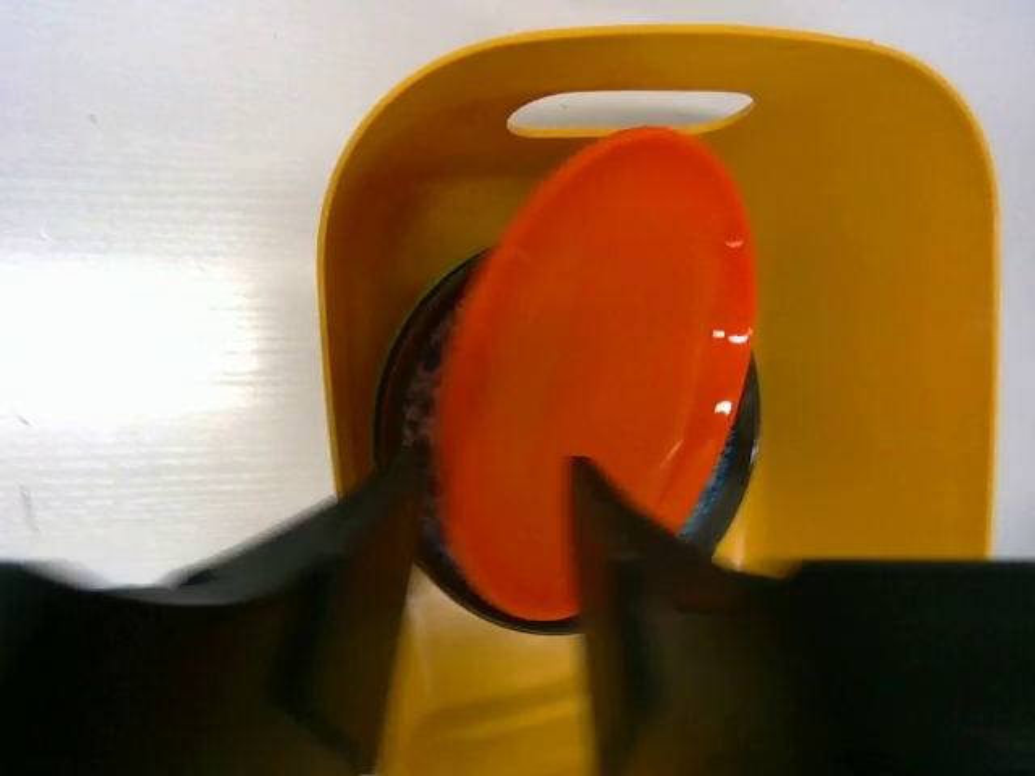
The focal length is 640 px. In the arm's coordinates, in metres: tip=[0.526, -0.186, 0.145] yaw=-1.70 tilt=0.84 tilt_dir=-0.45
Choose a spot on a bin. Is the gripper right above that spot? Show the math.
Bin: at (906, 324)
Where the gripper would land: (430, 422)
Gap right in the image: about 0.164 m
Gap up in the image: about 0.035 m
Image right, in the arm's axes = (cos(yaw), sin(yaw)) = (cos(-1.70), sin(-1.70)) = (-0.129, -0.992)
Image up, in the arm's axes = (-sin(yaw), cos(yaw)) = (0.992, -0.129)
Move = gap right * image right + gap up * image up = 0.164 * (-0.129, -0.992) + 0.035 * (0.992, -0.129) = (0.014, -0.167) m
Target = tip + move = (0.526, -0.186) + (0.014, -0.167) = (0.540, -0.353) m
Distance to move = sqrt(0.014^2 + (-0.167)^2) = 0.168 m
Lined up (within 0.02 m)? 0.168 >= 0.02, so no
